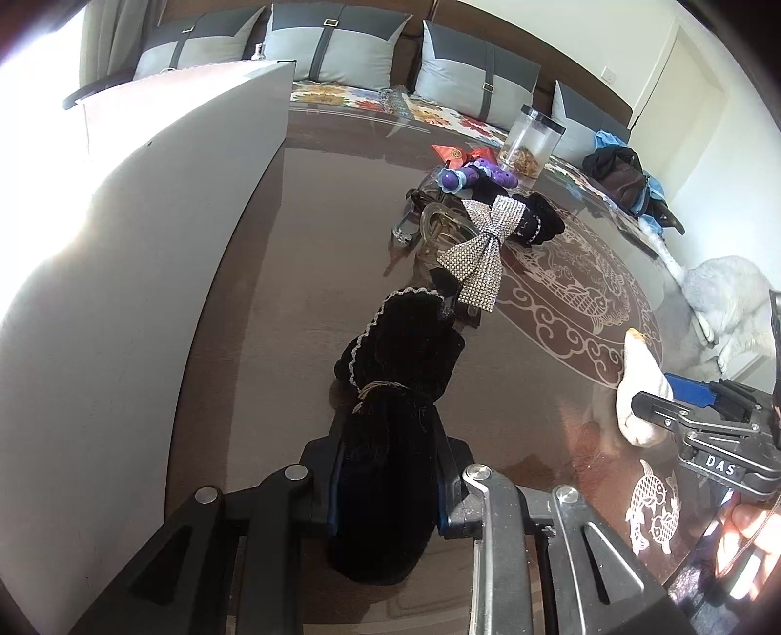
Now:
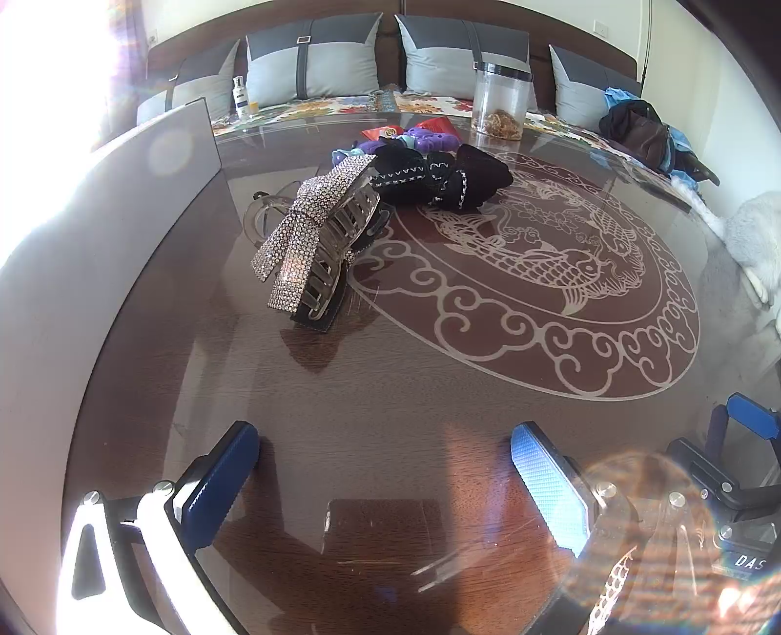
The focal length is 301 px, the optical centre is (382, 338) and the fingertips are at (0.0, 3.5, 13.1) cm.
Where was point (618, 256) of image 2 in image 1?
[615, 296]
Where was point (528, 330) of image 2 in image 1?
[579, 341]
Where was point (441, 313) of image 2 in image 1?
[537, 324]
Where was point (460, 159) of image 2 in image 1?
[536, 206]
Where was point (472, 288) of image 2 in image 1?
[547, 308]
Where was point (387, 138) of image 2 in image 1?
[474, 166]
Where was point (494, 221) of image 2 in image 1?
[545, 257]
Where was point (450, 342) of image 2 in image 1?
[546, 344]
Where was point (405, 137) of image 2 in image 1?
[485, 169]
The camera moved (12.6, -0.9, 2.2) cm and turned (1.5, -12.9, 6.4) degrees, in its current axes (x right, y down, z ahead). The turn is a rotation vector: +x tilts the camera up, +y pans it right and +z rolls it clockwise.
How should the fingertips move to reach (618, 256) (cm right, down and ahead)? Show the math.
Match in image 1: (615, 296)
Lens distortion: too large to triangulate
Depth by eye ≈ 18.8 cm
Right of the camera ≈ 19.8 cm
Down from the camera ≈ -6.9 cm
Offset = (right, down, depth) - fingertips = (19.8, -6.9, 18.8) - (0.0, 3.5, 13.1) = (19.8, -10.4, 5.7) cm
Is that point where the fingertips would close? no
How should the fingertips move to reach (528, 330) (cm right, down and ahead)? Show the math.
Match in image 1: (579, 341)
Lens distortion: too large to triangulate
Depth by eye ≈ 14.4 cm
Right of the camera ≈ 7.6 cm
Down from the camera ≈ -0.4 cm
Offset = (right, down, depth) - fingertips = (7.6, -0.4, 14.4) - (0.0, 3.5, 13.1) = (7.6, -3.9, 1.3) cm
Is that point where the fingertips would close? no
